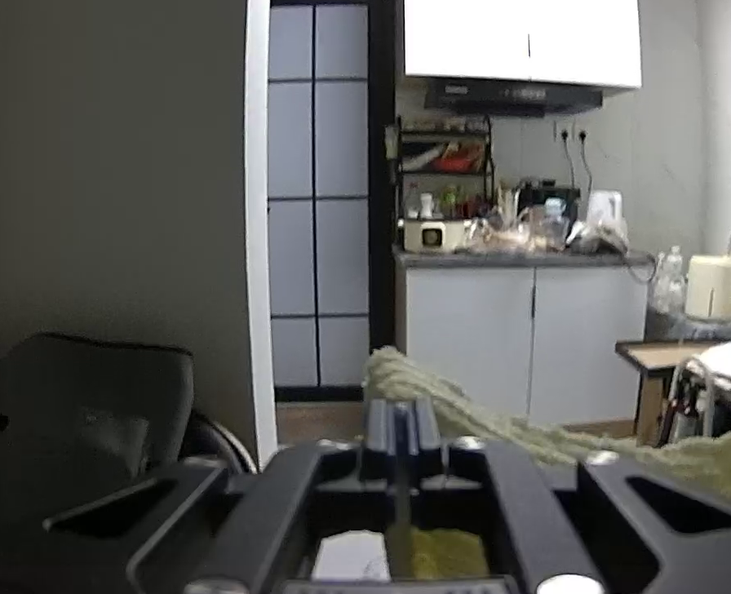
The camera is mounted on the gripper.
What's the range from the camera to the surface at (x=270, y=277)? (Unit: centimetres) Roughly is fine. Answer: 276 centimeters
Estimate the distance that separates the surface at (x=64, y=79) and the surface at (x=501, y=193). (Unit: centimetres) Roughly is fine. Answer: 195 centimeters
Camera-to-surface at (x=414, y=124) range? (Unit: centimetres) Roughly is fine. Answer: 253 centimeters
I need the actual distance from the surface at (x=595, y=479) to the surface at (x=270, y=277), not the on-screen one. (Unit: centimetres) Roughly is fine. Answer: 271 centimeters
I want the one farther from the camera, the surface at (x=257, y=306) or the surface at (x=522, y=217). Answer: the surface at (x=522, y=217)
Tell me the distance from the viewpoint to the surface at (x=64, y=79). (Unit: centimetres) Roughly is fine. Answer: 87 centimeters
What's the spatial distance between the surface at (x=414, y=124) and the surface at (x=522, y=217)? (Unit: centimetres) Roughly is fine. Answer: 62 centimeters
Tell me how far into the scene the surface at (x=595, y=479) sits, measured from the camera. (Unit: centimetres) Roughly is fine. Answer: 8 centimeters
